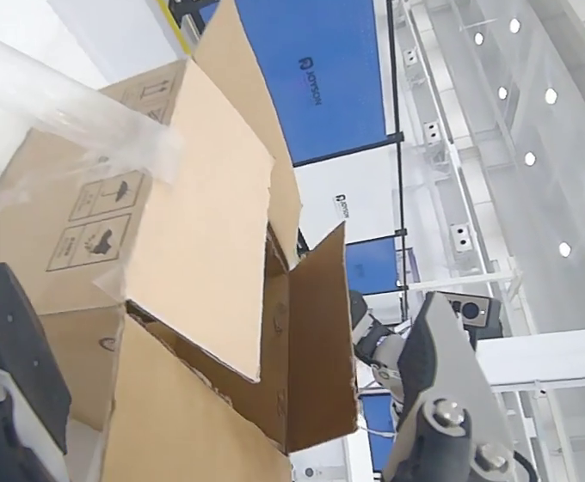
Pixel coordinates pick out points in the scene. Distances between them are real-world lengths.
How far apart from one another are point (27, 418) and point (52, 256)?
0.17 m

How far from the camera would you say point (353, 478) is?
5.000 feet

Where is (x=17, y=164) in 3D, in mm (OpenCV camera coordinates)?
(-221, -64, 304)

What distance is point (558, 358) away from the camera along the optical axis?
5.37m

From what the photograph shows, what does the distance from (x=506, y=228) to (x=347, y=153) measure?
444.9 centimetres

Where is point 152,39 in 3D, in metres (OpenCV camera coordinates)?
(-0.690, -1.009, 2.020)

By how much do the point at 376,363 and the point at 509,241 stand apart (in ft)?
23.22

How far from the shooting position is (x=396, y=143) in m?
3.33

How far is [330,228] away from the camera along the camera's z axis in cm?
427.3

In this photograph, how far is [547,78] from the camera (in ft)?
21.36

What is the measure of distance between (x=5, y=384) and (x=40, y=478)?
0.02 meters

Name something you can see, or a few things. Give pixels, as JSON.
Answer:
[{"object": "box", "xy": [193, 250]}]

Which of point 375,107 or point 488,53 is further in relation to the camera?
point 488,53

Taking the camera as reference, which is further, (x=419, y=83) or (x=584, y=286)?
(x=419, y=83)

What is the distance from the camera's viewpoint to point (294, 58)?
2678 millimetres

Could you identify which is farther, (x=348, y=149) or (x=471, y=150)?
(x=471, y=150)

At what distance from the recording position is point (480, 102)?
24.272 feet

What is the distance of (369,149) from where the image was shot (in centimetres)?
338.2
